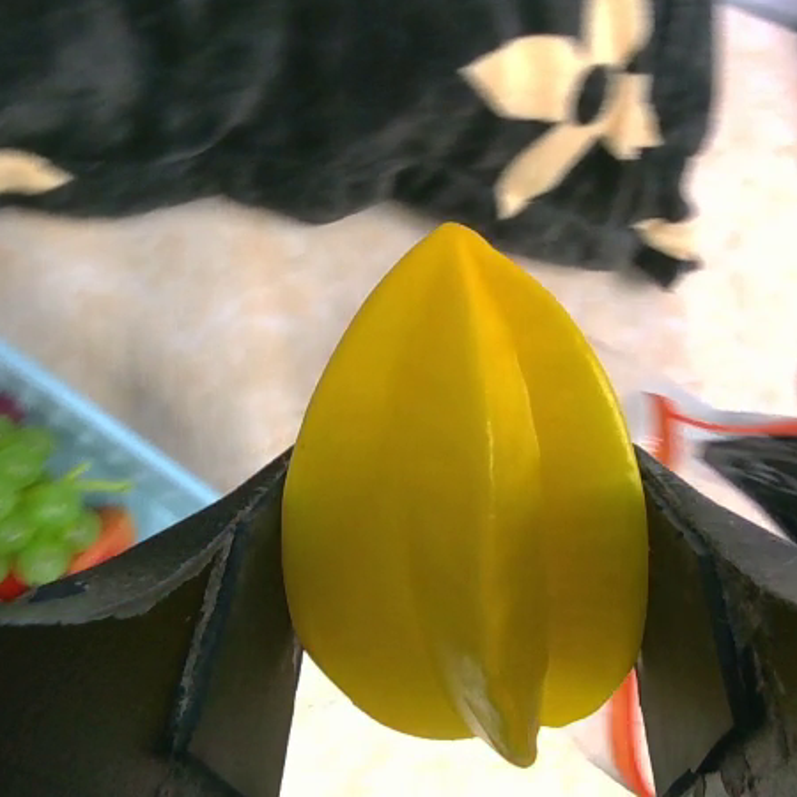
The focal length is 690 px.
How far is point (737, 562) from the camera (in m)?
0.084
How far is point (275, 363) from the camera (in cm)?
40.7
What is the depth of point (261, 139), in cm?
33.6
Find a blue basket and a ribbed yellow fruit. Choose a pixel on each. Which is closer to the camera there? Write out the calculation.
Blue basket: pixel (96, 441), depth ~ 30.1 cm
Ribbed yellow fruit: pixel (466, 553), depth ~ 10.0 cm
Depths: 10.0 < 30.1
Closer: ribbed yellow fruit
